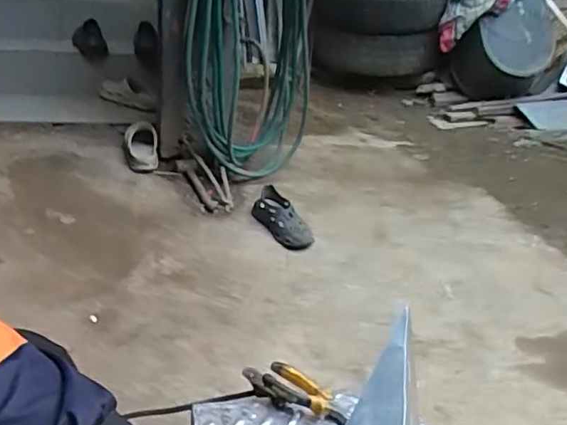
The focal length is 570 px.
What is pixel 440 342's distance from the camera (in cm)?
141.6

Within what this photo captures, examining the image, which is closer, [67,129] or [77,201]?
[77,201]

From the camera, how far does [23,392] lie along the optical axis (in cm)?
33.4

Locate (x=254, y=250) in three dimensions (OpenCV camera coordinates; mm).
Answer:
(-86, 112, 1678)

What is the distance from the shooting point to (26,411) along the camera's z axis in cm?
32.9

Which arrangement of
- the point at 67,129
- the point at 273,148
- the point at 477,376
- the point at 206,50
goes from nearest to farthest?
the point at 477,376
the point at 206,50
the point at 67,129
the point at 273,148

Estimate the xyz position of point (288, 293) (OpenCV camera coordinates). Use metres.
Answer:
(0.014, 0.215, 1.500)

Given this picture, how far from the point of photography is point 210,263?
1.561 meters

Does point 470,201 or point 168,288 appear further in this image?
point 470,201

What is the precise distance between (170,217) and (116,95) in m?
0.814

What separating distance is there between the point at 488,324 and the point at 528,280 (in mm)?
313

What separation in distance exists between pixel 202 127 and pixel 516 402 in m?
1.298

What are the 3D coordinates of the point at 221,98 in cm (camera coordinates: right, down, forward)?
(-22.2, -40.5, 200.3)

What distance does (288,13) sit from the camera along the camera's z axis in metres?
2.353

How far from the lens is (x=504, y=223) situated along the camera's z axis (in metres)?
2.088

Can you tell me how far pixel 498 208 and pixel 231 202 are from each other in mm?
1050

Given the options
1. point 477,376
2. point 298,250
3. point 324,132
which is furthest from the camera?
point 324,132

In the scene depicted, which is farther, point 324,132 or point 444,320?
point 324,132

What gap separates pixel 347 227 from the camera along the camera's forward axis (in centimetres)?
187.1

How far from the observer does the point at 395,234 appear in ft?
6.275

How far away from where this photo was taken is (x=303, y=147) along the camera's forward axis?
8.288 ft

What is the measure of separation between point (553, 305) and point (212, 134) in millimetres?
1211

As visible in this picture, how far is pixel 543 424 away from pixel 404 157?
1633 mm
